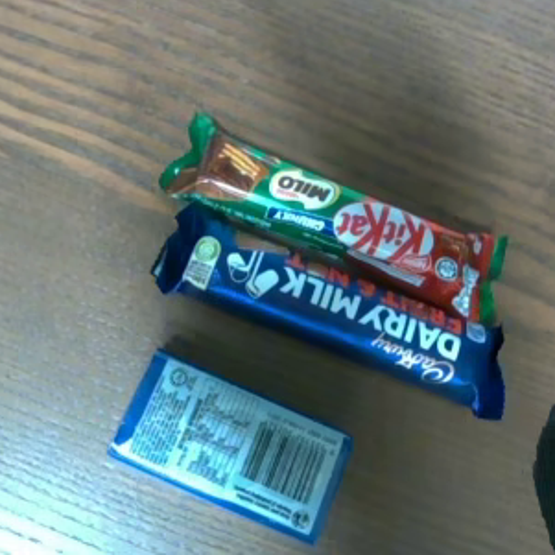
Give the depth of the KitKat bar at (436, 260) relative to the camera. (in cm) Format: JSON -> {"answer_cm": 23.3}
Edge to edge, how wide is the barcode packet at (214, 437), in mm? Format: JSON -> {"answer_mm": 38}
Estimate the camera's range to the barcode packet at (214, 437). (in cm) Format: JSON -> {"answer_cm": 20.3}
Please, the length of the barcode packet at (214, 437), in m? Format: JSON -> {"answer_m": 0.075}
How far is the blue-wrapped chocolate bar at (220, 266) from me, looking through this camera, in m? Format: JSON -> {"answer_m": 0.226}
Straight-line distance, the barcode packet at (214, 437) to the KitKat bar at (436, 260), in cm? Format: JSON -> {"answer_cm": 10.7}
